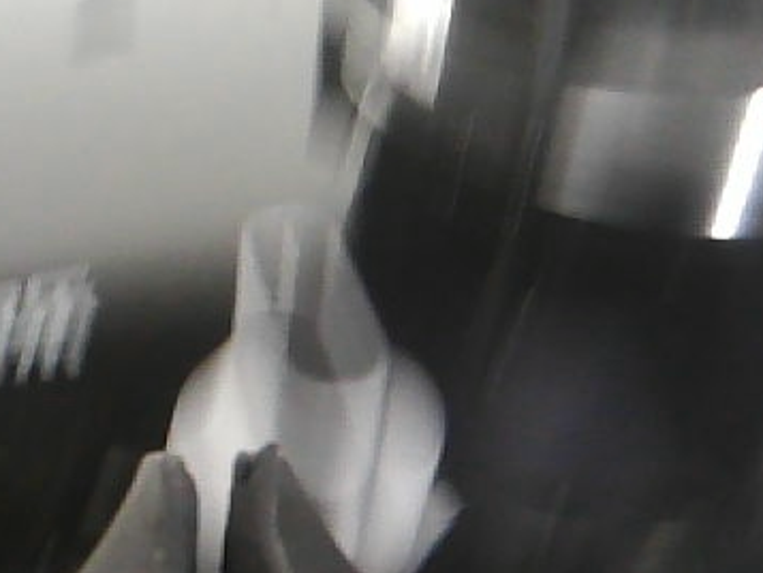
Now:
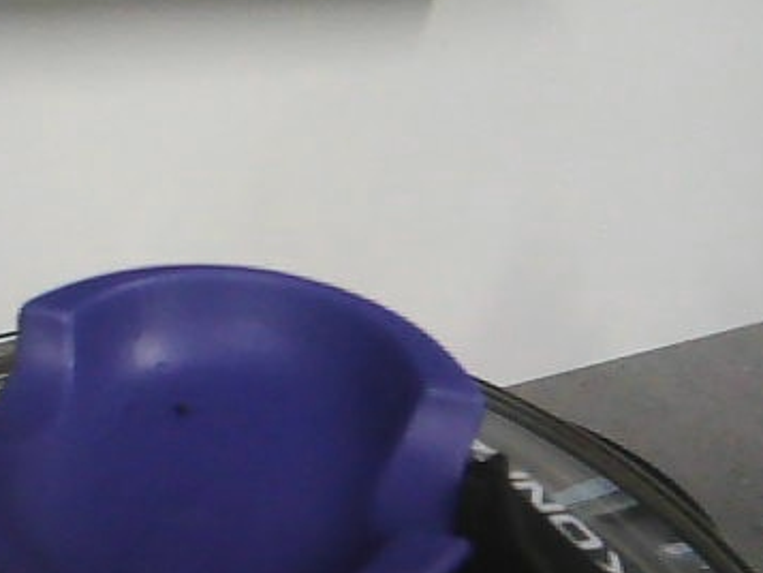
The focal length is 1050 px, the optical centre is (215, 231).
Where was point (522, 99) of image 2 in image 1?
out of view
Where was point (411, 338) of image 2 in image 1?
moved
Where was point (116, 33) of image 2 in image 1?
out of view
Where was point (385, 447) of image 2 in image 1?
moved
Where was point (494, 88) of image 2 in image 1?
out of view
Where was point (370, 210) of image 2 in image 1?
out of view
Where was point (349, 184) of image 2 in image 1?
out of view
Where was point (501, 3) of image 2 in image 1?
out of view
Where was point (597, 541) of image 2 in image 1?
on the gripper
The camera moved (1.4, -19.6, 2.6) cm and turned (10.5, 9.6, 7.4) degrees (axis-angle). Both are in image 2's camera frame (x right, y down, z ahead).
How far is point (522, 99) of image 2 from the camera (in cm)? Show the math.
In image 1: out of view, so can't triangulate
Depth ≈ 61.5 cm
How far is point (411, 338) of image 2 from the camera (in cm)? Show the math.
In image 1: it moved, so can't triangulate
Depth ≈ 13.0 cm
